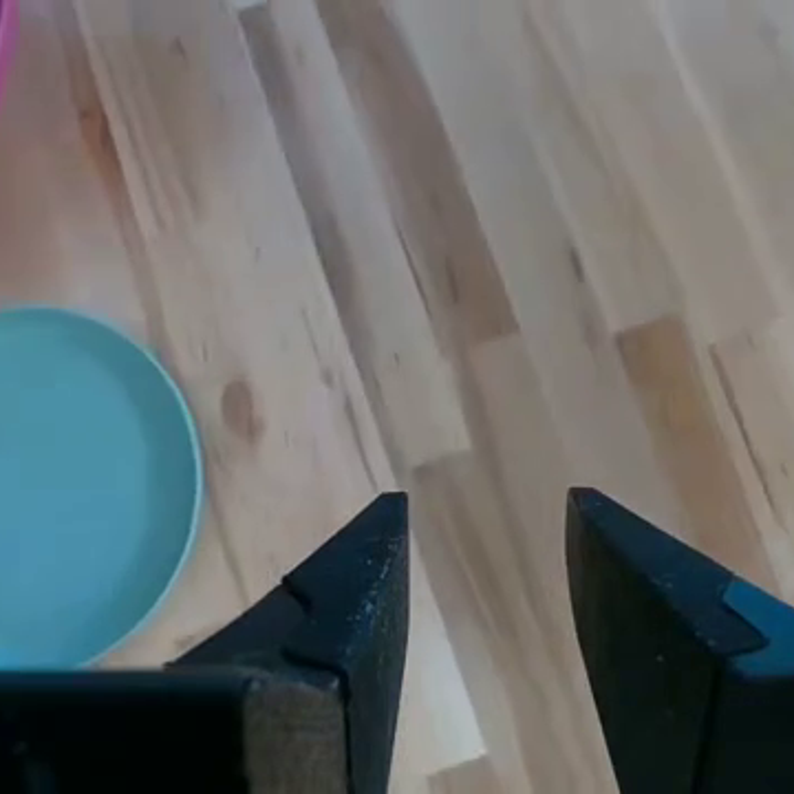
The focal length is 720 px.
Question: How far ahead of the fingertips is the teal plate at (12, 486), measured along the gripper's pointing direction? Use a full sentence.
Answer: The approach-axis offset between the TCP and the teal plate is 9.3 inches.

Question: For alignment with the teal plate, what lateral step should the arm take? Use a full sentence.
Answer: With respect to the gripper tips, the lateral displacement of the teal plate is 8.9 inches left.

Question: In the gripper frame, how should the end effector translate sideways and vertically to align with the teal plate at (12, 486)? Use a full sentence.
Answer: The sideways and vertical offset from the gripper's axis to the teal plate at (12, 486) is 8.9 inches left and 4.6 inches down.

